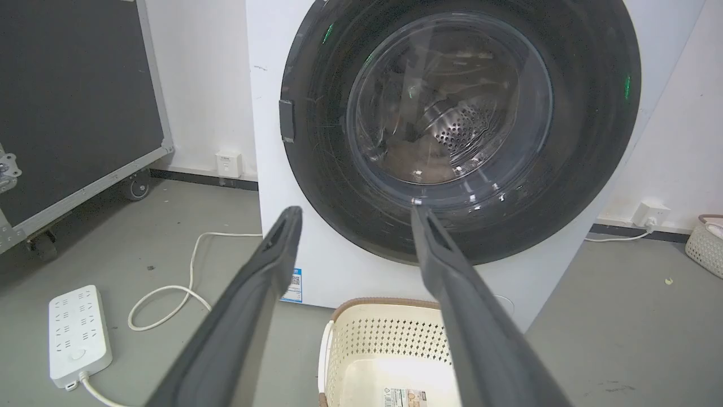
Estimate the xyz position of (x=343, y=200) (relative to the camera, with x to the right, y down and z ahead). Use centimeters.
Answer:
(-3.0, 0.7, 48.0)

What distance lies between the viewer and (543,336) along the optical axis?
67.6 centimetres

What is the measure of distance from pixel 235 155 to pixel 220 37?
42.4 centimetres

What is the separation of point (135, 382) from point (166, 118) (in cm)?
93.7

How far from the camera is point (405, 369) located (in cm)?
57.4

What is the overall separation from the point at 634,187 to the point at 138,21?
6.100 feet

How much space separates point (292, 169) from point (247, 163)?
2.526 feet

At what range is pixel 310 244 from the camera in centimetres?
57.0

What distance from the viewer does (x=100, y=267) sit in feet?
2.46

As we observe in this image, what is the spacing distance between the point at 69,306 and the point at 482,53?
3.265 feet

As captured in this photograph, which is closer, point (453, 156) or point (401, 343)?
point (453, 156)

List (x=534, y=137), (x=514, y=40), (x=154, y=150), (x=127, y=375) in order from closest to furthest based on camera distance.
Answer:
1. (x=514, y=40)
2. (x=534, y=137)
3. (x=127, y=375)
4. (x=154, y=150)

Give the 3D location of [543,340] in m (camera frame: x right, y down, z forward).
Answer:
(0.452, 0.355, 0.668)

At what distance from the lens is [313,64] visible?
385 mm

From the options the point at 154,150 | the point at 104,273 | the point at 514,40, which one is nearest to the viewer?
the point at 514,40

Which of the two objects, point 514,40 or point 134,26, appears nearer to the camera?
point 514,40

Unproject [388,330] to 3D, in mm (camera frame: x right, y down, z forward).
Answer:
(57, 277, 571)

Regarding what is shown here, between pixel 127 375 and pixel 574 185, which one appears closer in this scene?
pixel 574 185

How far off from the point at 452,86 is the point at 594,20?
18.6 cm

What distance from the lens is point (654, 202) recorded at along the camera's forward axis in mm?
1025

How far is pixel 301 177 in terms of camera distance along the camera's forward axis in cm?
46.4

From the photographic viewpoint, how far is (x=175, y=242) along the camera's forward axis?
34.18 inches

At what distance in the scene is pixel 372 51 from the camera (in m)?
0.40
